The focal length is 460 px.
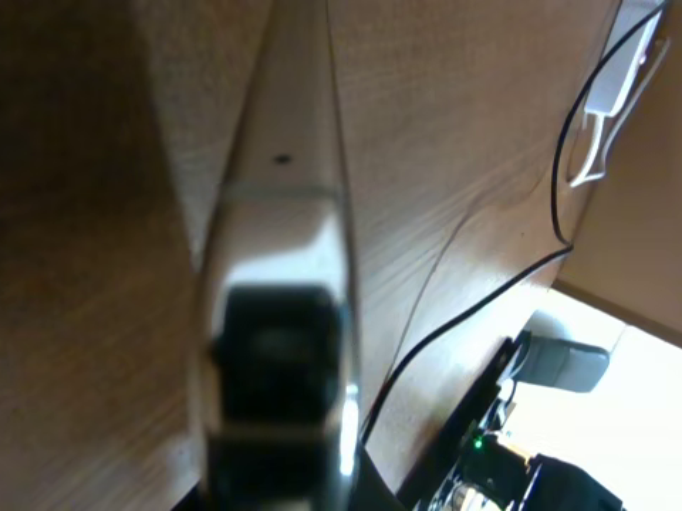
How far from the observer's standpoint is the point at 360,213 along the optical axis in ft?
0.58

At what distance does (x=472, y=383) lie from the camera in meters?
0.58

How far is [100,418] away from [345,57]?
0.388ft

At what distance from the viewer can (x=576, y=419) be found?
2.77 m

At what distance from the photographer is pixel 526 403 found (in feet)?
9.68

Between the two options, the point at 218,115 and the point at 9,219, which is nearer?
the point at 9,219

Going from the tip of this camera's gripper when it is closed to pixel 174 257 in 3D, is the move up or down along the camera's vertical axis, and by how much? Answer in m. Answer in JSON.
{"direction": "up", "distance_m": 0.033}

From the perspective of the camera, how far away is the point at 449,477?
51.1cm

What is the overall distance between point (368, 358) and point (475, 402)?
39.0cm

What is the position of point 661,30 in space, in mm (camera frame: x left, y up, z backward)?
(-456, 322, -694)

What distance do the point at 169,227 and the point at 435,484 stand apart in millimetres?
489

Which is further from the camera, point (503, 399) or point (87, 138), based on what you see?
point (503, 399)

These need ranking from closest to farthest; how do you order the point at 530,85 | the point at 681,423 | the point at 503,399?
the point at 530,85 → the point at 503,399 → the point at 681,423

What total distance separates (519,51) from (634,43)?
0.785 feet

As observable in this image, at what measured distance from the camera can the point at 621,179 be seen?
80.8 cm

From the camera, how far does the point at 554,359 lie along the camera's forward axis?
99.81 inches

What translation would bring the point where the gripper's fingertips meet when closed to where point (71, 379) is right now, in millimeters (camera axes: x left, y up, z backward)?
(52, 6, -4)

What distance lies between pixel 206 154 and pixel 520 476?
1.798ft

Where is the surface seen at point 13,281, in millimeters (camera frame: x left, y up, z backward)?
(60, -5, -80)

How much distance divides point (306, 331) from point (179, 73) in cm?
7.1

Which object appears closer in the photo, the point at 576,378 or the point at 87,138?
the point at 87,138

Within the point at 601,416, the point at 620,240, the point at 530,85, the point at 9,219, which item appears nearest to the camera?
the point at 9,219

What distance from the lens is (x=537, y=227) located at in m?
0.51

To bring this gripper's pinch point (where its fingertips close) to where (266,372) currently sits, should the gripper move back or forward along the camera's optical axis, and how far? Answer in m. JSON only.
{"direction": "back", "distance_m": 0.050}

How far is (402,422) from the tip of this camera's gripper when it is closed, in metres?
0.29

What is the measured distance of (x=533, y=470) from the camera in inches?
20.86

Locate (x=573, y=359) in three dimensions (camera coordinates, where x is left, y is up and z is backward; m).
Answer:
(-1.206, -0.546, -2.503)
